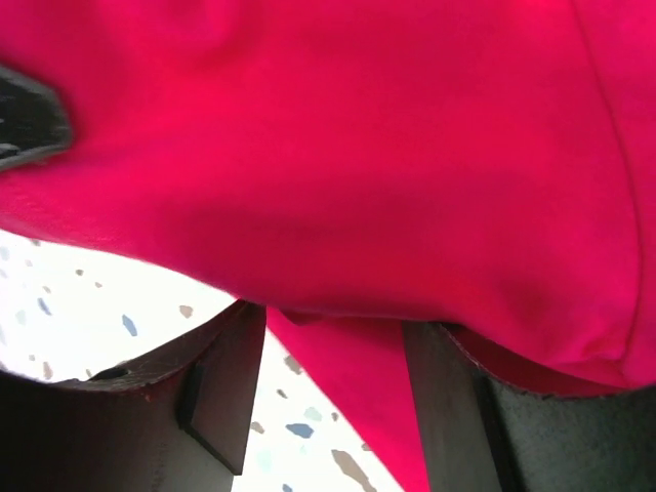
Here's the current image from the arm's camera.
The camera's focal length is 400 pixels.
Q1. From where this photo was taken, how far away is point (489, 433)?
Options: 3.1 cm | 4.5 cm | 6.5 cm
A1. 6.5 cm

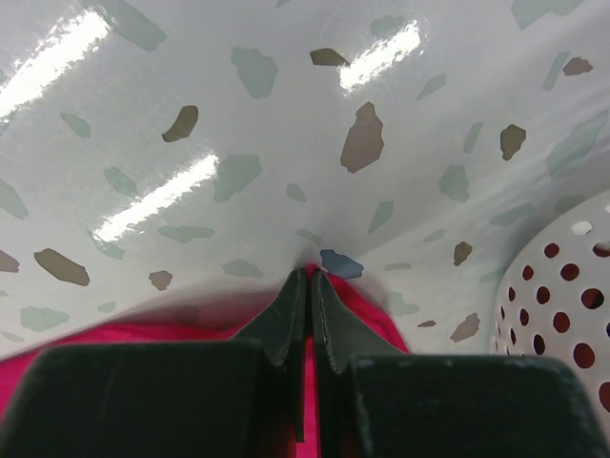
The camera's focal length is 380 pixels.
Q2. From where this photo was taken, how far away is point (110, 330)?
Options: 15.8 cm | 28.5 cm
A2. 15.8 cm

